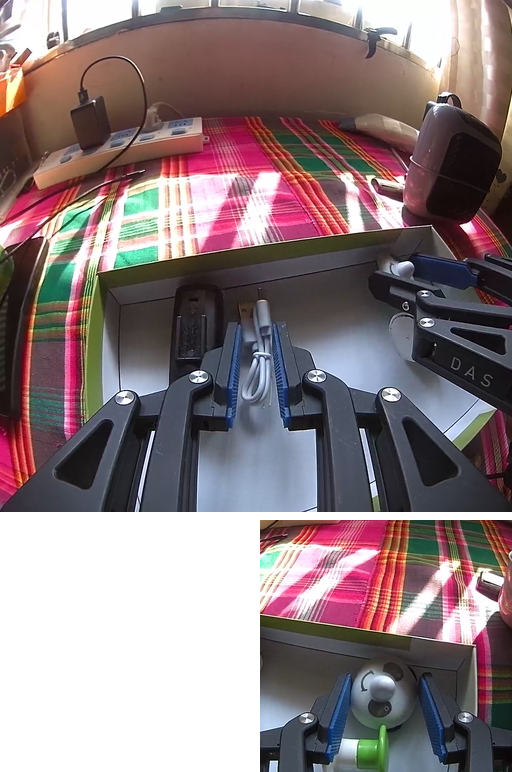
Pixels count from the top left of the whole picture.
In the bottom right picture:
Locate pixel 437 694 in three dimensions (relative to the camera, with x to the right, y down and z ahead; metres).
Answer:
(0.025, 0.024, 0.099)

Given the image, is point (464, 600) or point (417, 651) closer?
point (417, 651)

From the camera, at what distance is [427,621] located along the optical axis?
0.539 ft

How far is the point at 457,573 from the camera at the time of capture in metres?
0.19

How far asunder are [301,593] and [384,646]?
10.9cm

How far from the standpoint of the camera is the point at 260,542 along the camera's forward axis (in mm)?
250

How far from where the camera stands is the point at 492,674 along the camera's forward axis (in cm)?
13.9

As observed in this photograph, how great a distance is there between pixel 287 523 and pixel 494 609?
0.32 metres

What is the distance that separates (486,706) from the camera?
127mm

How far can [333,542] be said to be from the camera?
229mm

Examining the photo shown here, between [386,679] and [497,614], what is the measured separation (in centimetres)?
12.2

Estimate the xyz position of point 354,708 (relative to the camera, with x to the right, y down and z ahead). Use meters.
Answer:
(-0.018, 0.036, 0.115)

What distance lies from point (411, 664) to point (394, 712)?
0.04 metres

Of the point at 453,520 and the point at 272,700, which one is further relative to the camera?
the point at 453,520

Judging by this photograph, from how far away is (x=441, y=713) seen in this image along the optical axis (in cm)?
8.4

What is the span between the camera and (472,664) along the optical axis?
0.11m

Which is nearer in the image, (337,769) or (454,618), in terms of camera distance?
(337,769)

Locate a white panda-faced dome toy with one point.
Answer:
(381, 693)
